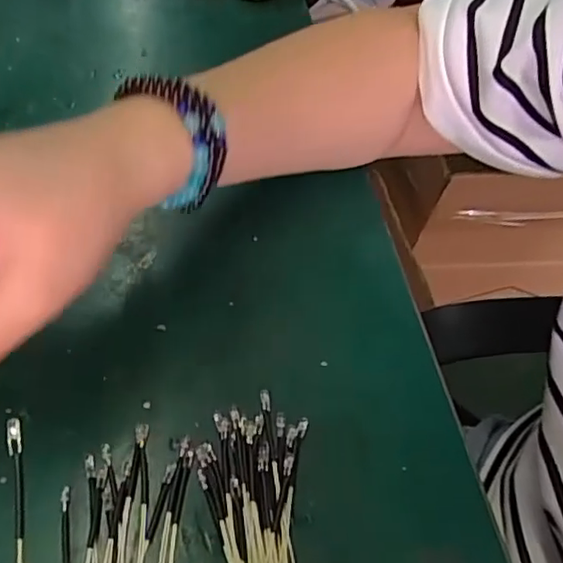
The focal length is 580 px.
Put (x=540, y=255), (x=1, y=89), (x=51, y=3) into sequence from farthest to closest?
(x=540, y=255)
(x=51, y=3)
(x=1, y=89)

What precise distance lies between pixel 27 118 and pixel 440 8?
9.42 inches

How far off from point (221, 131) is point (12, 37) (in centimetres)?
26.4

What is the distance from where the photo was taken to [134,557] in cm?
20.3

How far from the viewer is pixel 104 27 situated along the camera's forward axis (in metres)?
0.403

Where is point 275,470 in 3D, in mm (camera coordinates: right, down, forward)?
(-5, 69, 224)

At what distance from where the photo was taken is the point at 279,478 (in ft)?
0.731

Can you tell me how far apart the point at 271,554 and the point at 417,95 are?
8.96 inches

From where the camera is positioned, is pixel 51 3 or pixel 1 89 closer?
pixel 1 89

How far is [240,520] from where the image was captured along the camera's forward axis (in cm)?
21.5

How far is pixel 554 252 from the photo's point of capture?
983 mm

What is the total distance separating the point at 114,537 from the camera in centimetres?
20.3

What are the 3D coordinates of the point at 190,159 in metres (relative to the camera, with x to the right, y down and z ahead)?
(-0.036, -0.046, 0.214)

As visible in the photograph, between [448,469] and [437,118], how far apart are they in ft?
0.545

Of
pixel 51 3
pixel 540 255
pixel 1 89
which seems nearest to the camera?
pixel 1 89

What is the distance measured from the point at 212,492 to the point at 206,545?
1.8 cm

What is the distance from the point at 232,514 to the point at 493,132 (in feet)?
0.698

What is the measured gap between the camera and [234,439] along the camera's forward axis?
23.0 centimetres

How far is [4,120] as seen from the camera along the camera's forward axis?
1.079 ft

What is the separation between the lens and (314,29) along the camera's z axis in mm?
292

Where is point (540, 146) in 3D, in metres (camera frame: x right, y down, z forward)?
(0.120, -0.067, 0.302)

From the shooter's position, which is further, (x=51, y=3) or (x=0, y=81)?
(x=51, y=3)
